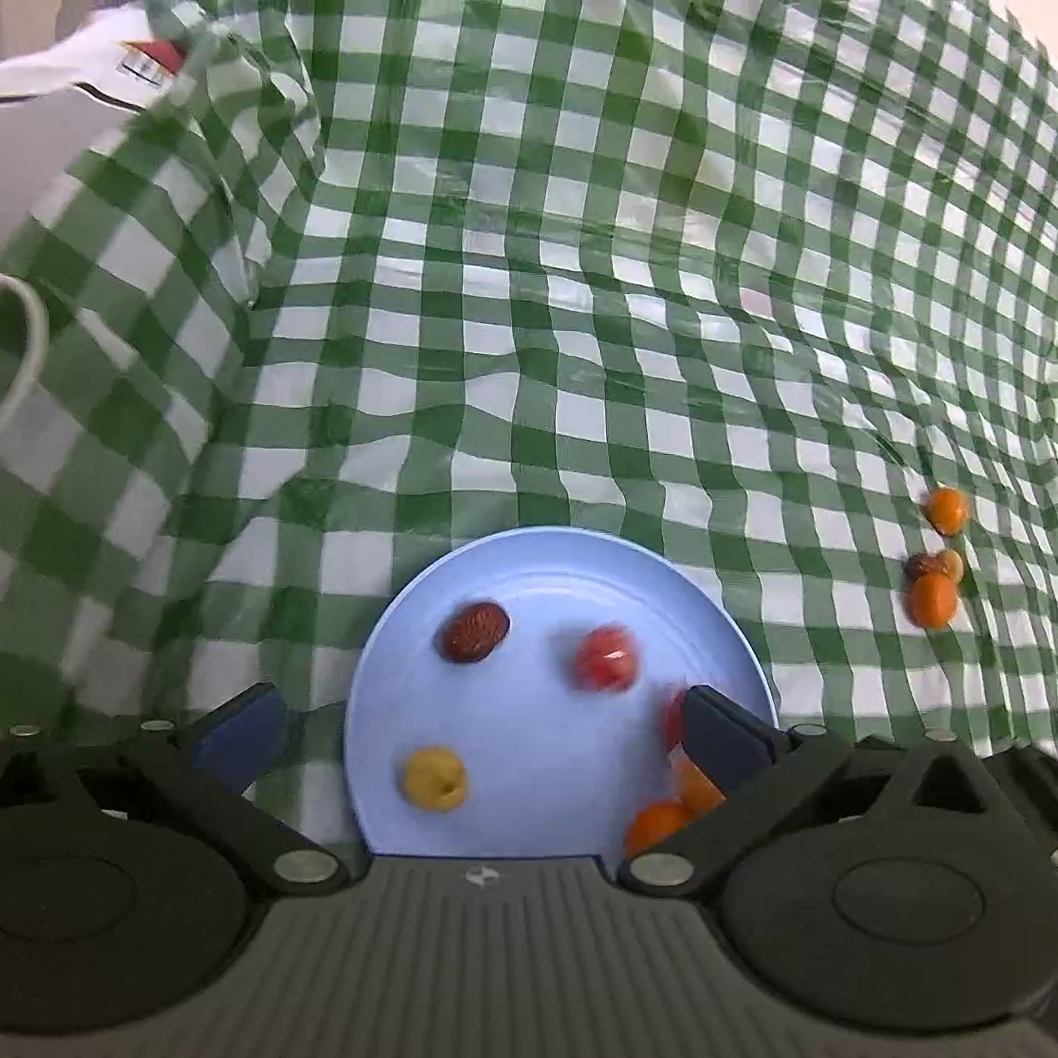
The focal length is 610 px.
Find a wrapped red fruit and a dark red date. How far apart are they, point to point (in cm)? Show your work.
Wrapped red fruit: at (605, 657), depth ≈ 25.7 cm
Dark red date: at (475, 631), depth ≈ 25.7 cm
Gap across the image ≈ 5.8 cm
Depth gap = 25.7 - 25.7 = 0.0 cm
Distance = √(gap across the image² + depth gap²) = √(5.8² + 0.0²) = 5.8 cm
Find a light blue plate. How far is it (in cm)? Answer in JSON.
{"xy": [547, 562], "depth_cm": 28.5}
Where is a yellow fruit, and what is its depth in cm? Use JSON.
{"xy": [433, 778], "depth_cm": 22.1}
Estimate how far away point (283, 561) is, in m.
0.264
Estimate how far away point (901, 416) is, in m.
0.430
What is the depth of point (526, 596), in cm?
28.2
